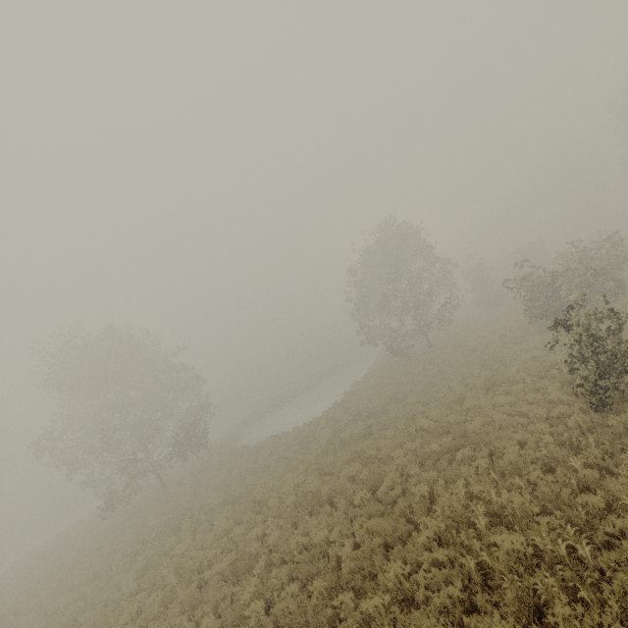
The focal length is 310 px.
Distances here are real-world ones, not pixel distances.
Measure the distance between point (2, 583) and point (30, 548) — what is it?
23.6 meters

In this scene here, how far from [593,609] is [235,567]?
10.2 metres

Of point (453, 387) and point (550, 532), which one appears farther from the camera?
point (453, 387)

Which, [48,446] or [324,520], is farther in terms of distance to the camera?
[48,446]

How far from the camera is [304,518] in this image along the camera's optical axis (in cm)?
1216

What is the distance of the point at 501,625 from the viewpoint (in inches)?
202

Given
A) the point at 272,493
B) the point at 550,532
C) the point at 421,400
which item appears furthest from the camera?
the point at 421,400

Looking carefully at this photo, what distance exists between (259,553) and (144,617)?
445 cm

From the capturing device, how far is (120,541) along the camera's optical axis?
2109 centimetres

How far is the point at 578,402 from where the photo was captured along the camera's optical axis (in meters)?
9.88

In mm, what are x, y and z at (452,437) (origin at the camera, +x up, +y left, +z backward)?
(-5037, -5679, -12844)

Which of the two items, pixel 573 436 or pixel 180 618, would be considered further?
pixel 180 618

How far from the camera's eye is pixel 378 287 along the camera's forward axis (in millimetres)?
34031

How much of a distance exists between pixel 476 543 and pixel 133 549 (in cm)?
2049

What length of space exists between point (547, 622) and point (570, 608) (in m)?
0.69

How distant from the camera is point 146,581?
13.5 meters

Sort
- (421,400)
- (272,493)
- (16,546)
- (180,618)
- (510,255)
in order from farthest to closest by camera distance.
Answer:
(16,546) > (510,255) > (421,400) > (272,493) > (180,618)

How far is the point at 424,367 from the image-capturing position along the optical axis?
2628 centimetres

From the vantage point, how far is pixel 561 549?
229 inches
